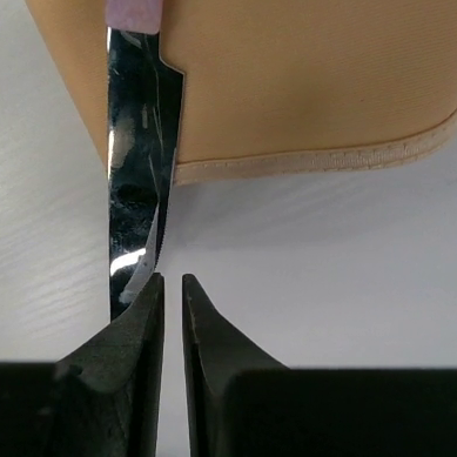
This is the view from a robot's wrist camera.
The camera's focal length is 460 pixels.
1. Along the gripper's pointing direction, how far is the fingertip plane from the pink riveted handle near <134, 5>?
Looks like 0.8 centimetres.
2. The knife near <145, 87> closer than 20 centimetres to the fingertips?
yes
